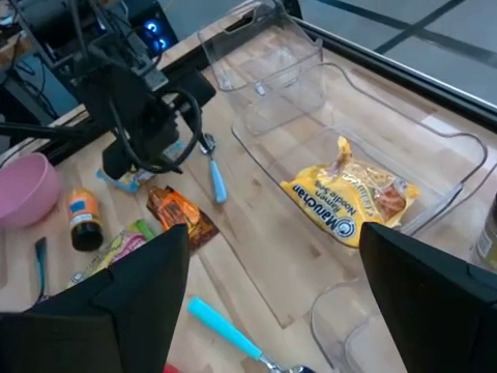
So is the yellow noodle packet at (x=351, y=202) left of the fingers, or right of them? Right
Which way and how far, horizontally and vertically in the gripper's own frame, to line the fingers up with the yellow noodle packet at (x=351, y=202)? 102 millimetres to the right, 96 millimetres down
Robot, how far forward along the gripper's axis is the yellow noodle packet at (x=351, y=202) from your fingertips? Approximately 253 millimetres
